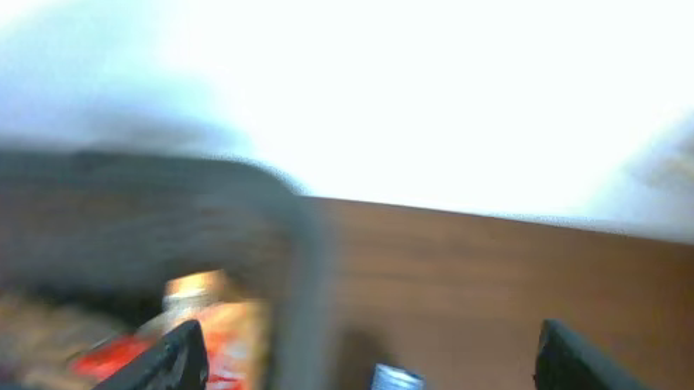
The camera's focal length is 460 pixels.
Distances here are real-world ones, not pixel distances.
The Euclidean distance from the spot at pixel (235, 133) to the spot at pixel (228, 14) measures 0.17 metres.
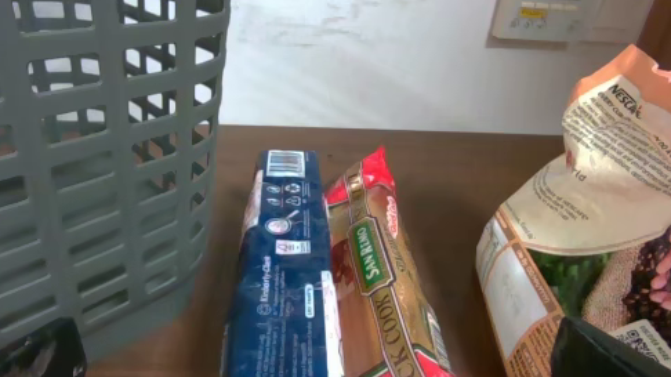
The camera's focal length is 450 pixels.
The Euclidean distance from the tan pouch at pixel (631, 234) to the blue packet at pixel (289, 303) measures 0.19 metres.
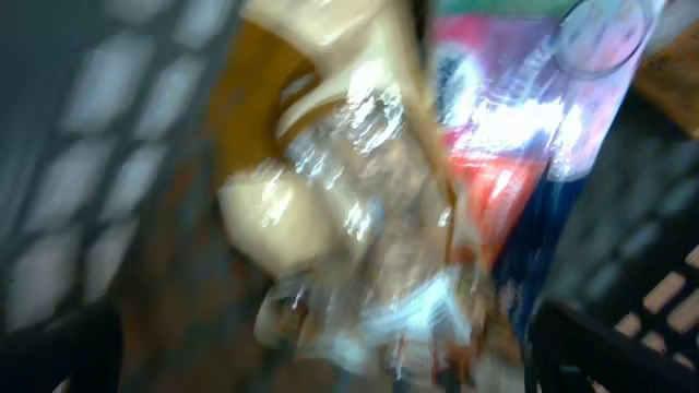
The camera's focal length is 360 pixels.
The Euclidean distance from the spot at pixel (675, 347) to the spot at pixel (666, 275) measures 0.05 metres.
